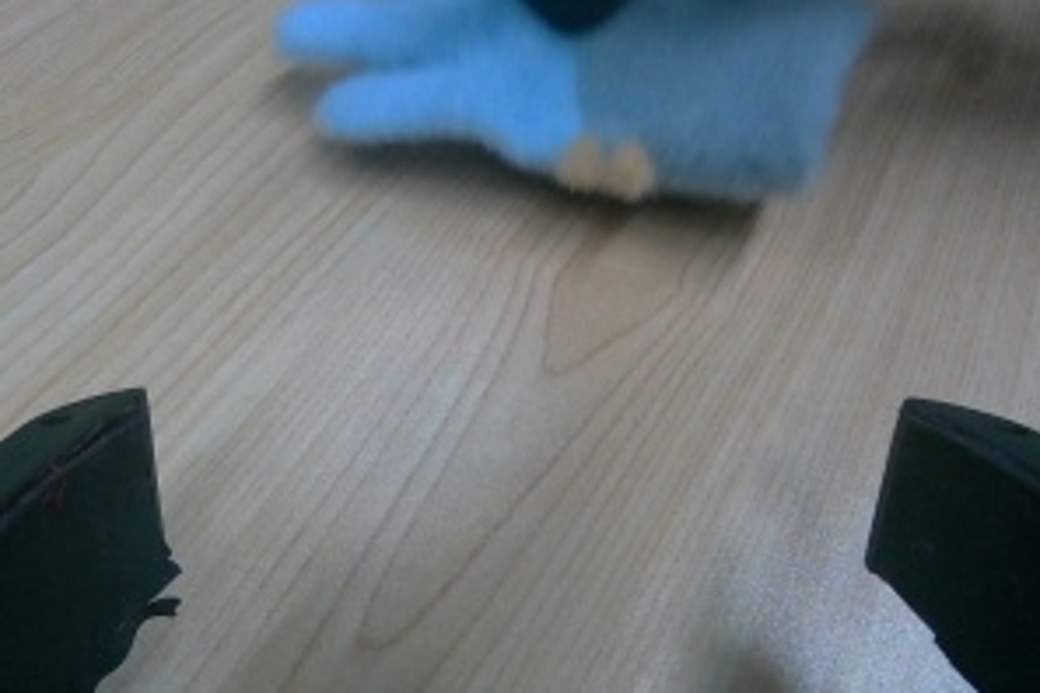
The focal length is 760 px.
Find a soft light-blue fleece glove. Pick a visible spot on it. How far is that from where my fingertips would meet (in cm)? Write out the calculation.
Where the fingertips would meet: pixel (509, 450), depth ≈ 11.4 cm
Soft light-blue fleece glove: pixel (614, 71), depth ≈ 15.5 cm
Forward = object depth − fingertip depth = 15.5 − 11.4 = 4.1 cm
Right of the fingertips ≈ 2.5 cm
Down from the fingertips ≈ -7.5 cm
Total distance = √(forward² + right² + down²) = √(4.1² + 2.5² + (-7.5)²) = 8.9 cm
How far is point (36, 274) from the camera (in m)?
0.16
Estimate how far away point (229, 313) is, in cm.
15.1
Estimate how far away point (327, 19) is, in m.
0.17
